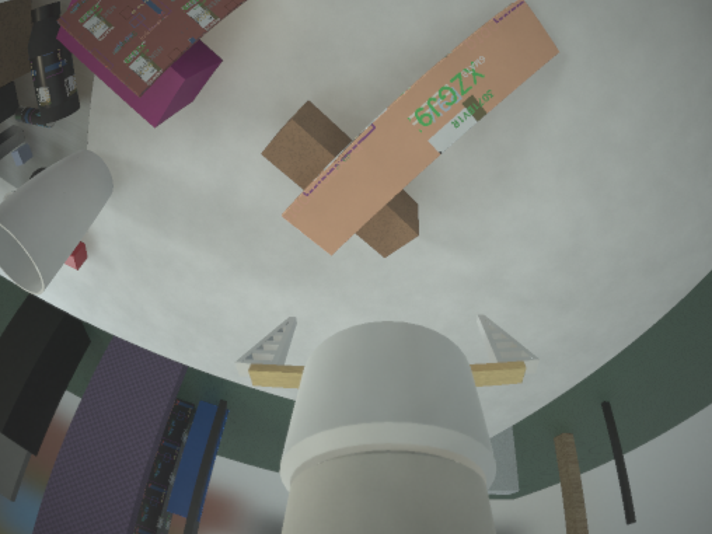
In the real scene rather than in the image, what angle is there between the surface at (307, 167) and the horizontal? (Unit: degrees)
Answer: 0
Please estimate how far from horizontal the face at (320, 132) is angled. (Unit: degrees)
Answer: 89
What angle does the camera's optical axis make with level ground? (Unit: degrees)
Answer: 46
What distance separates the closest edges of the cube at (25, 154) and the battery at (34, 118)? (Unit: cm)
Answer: 4
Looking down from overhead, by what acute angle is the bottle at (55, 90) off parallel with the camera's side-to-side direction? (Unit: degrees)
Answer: 84
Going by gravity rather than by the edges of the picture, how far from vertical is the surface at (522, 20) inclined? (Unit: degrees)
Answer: 75
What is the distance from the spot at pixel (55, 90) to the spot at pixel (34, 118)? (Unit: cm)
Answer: 9
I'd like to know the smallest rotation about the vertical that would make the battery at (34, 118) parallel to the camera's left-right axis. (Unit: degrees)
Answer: 16
